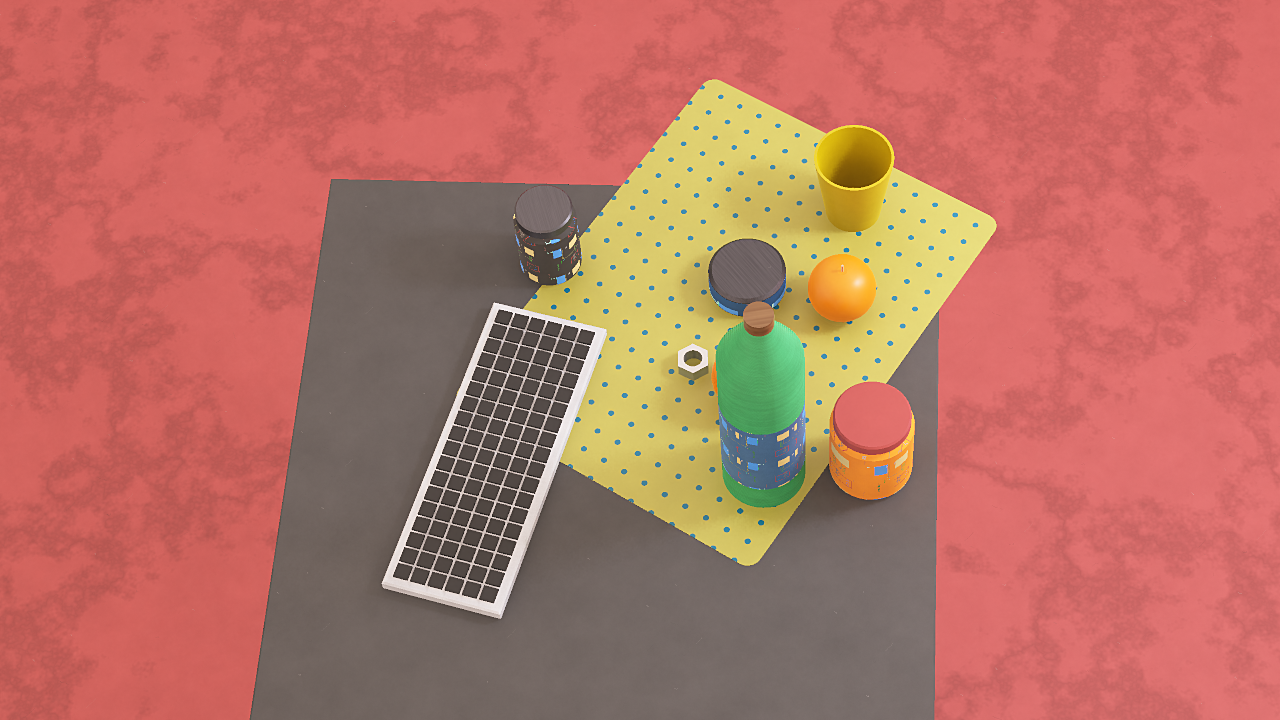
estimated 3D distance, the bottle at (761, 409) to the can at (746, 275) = 32 centimetres.
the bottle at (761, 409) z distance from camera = 269 centimetres.
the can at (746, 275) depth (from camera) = 298 centimetres.
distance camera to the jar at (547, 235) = 294 centimetres.
